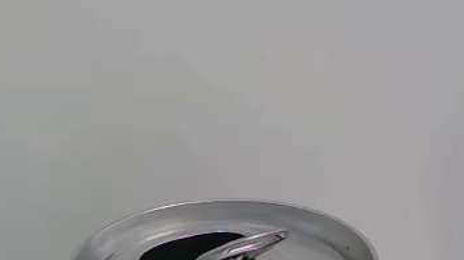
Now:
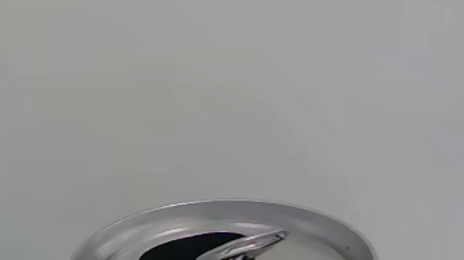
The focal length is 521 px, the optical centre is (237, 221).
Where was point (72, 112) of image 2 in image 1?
[56, 108]
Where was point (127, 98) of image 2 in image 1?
[98, 100]
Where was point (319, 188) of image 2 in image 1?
[248, 182]
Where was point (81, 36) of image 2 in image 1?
[66, 52]
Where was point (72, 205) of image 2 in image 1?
[52, 178]
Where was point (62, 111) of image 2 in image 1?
[49, 106]
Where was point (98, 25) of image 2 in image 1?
[79, 45]
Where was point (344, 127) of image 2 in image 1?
[268, 134]
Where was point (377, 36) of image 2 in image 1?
[293, 65]
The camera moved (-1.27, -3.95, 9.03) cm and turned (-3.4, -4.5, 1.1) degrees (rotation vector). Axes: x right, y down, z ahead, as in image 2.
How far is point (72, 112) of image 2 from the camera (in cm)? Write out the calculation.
Match in image 1: (56, 108)
Lens distortion: small
With the camera's turn undone = (56, 108) rotated by (3.4, 4.5, -1.1) degrees = (96, 81)
Parallax in y = 81 - 112 = -31 px
Pixels from centre = 81 - 221 = -140 px
Depth = (focal length * move down - pixels from centre * move ahead) / parallax = (521 * (-3.95) - (-140) * 9.03) / (-31) = (-2057.95 - (-1264.2)) / (-31) = -793.75 / (-31) = 25.6 cm
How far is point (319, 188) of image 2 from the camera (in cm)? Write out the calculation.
Match in image 1: (248, 182)
Lens distortion: small
With the camera's turn undone = (248, 182) rotated by (3.4, 4.5, -1.1) degrees = (288, 150)
Parallax in y = 150 - 188 = -38 px
Pixels from centre = 150 - 221 = -71 px
Depth = (focal length * move down - pixels from centre * move ahead) / parallax = (521 * (-3.95) - (-71) * 9.03) / (-38) = (-2057.95 - (-641.13)) / (-38) = -1416.82 / (-38) = 37.3 cm
